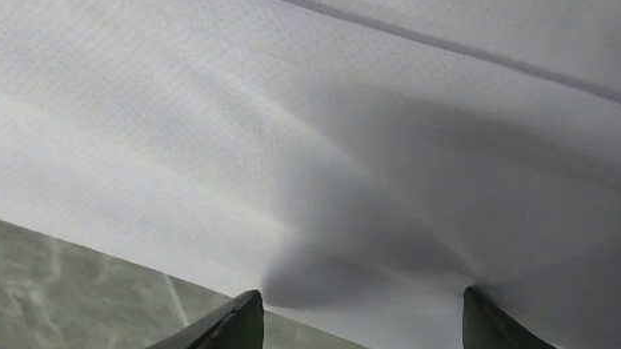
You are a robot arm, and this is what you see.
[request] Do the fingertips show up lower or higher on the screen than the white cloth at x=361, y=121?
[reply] The fingertips are lower in the image.
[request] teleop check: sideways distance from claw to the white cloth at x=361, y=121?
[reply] Looks like 0.1 cm to the right.
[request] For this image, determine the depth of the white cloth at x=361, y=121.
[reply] That's 11.7 cm.
